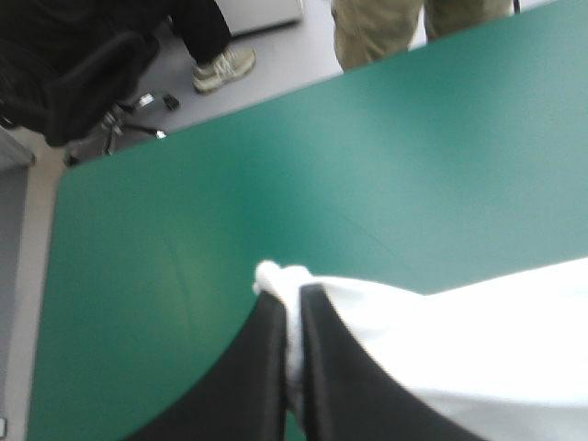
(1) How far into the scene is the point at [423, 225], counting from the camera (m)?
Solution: 0.497 m
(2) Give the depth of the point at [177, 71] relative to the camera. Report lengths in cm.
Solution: 215.2 cm
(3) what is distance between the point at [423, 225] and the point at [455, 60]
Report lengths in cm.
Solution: 26.6 cm
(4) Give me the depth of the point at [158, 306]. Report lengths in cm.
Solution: 52.9 cm
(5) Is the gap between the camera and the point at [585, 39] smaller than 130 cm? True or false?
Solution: True
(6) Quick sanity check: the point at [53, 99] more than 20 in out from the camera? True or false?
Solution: True
